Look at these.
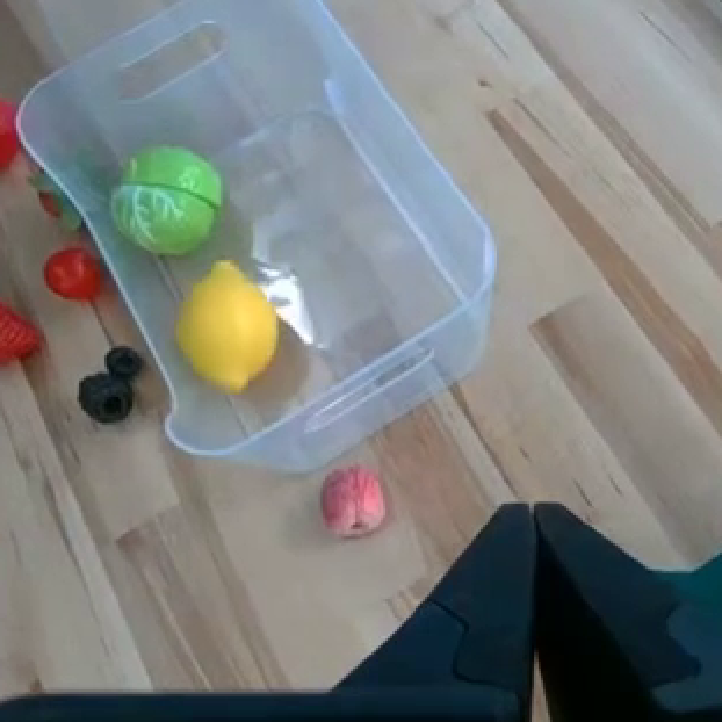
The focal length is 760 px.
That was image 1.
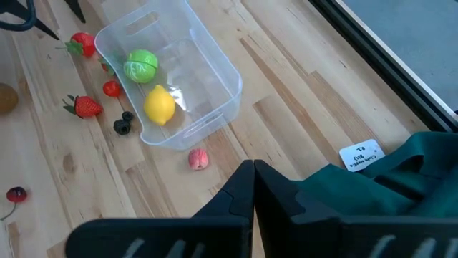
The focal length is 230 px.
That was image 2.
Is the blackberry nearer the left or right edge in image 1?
Left
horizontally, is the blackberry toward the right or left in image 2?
Left
